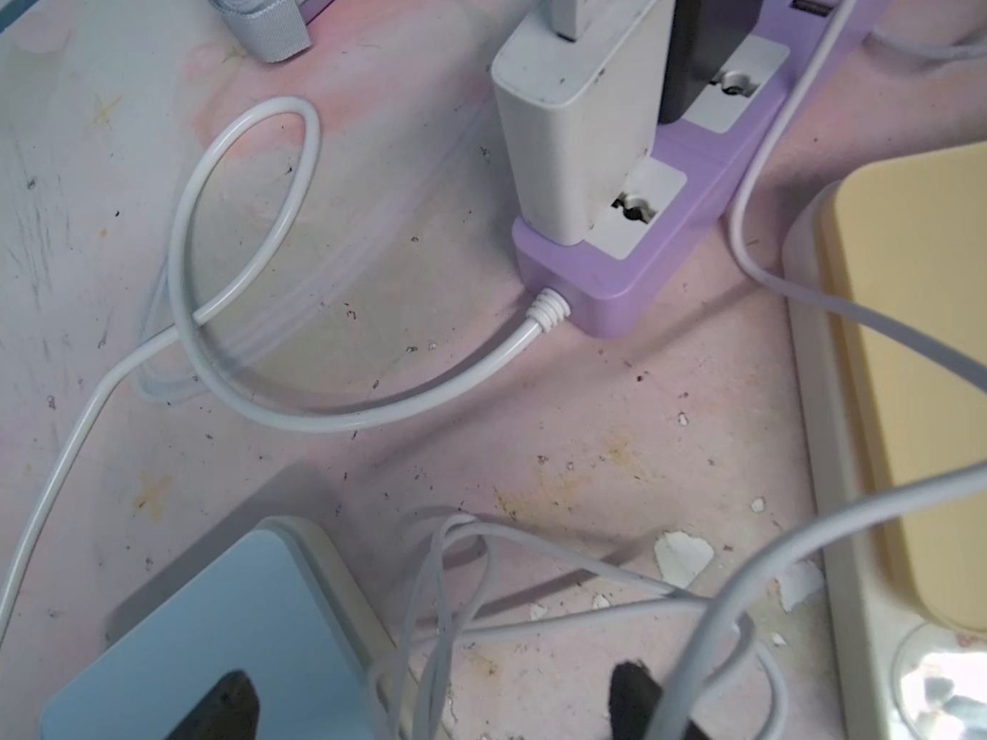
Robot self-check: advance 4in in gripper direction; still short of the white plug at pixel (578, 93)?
no
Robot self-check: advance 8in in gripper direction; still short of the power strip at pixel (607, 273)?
no
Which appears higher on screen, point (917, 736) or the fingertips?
In the photo, the fingertips appear higher than point (917, 736).
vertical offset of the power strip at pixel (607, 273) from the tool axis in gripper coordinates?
The gripper should go 51mm up.
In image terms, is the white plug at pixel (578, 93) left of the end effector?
no
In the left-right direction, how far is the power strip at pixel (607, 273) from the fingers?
About 57mm right, I think.
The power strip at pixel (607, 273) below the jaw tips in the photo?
No.
